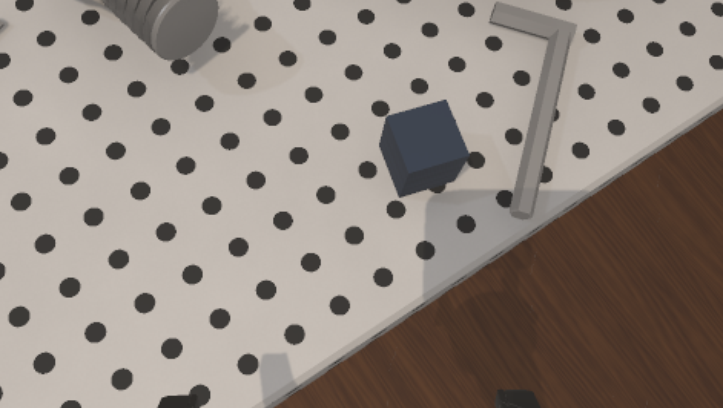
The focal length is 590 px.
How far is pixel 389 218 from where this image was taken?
18.9cm

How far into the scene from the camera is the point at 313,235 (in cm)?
18.4

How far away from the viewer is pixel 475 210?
192mm

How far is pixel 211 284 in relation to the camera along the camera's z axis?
0.18 metres

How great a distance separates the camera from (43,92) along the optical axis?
194mm

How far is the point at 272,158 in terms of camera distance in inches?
7.58

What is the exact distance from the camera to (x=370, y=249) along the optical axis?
0.18m

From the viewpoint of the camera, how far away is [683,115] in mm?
211

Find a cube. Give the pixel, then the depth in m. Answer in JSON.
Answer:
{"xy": [422, 148], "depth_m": 0.177}

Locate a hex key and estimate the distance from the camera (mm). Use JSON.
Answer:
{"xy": [542, 100], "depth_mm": 201}
